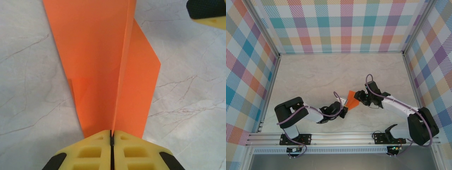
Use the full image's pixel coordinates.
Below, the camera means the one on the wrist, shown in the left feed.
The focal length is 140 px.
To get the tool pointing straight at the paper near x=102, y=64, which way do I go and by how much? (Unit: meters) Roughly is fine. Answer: Left: 0.01 m, up: 0.04 m
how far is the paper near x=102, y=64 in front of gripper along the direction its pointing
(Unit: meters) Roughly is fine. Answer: 0.05 m
